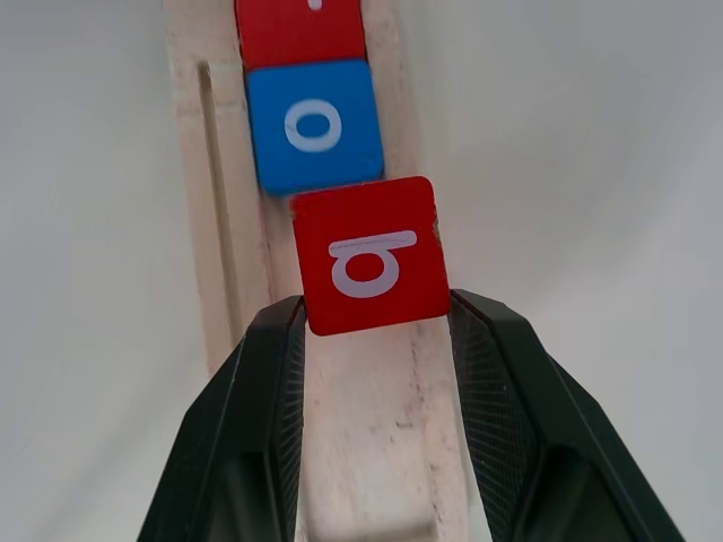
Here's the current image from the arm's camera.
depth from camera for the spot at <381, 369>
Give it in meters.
The camera is 0.116 m from the spot at <381, 369>.
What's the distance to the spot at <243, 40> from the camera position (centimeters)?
11.0 cm, roughly.
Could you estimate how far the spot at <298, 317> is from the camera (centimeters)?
9.4 cm or so.
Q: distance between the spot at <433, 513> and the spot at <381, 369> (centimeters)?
My estimate is 4.1 cm.
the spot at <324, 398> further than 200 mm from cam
Nope.
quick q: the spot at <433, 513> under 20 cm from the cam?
Yep.
